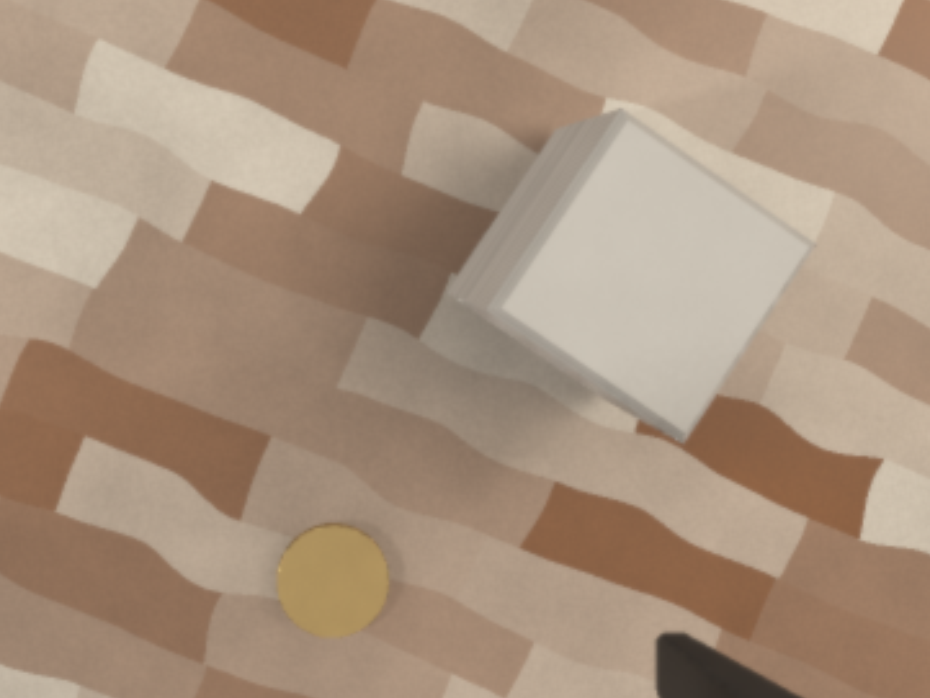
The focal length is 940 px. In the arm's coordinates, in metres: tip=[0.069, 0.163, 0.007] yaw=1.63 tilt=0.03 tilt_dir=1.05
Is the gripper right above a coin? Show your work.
Coin: pixel (333, 580)
Where the gripper would land: (295, 541)
Gap right in the image ≈ 0.007 m
Gap up in the image ≈ -0.007 m
Image right, in the arm's axes = (cos(yaw), sin(yaw)) = (cos(1.63), sin(1.63)) = (-0.059, 0.998)
Image up, in the arm's axes = (-sin(yaw), cos(yaw)) = (-0.998, -0.059)
Move = gap right × image right + gap up × image up = 0.007 × (-0.059, 0.998) + (-0.007) × (-0.998, -0.059) = (0.007, 0.007) m
Target = tip + move = (0.069, 0.163) + (0.007, 0.007) = (0.076, 0.170) m
Length of the move = √(0.007² + 0.007²) = 0.010 m
Lined up (within 0.02 m)? 0.010 < 0.02, so yes
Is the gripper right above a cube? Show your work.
Cube: pixel (632, 269)
Where the gripper would land: (295, 541)
Gap right in the image ≈ 0.048 m
Gap up in the image ≈ 0.050 m
Image right, in the arm's axes = (cos(yaw), sin(yaw)) = (cos(1.63), sin(1.63)) = (-0.059, 0.998)
Image up, in the arm's axes = (-sin(yaw), cos(yaw)) = (-0.998, -0.059)
Move = gap right × image right + gap up × image up = 0.048 × (-0.059, 0.998) + 0.050 × (-0.998, -0.059) = (-0.053, 0.045) m
Target = tip + move = (0.069, 0.163) + (-0.053, 0.045) = (0.016, 0.208) m
Length of the move = √((-0.053)² + 0.045²) = 0.070 m
Lined up (within 0.02 m)? 0.070 ≥ 0.02, so no
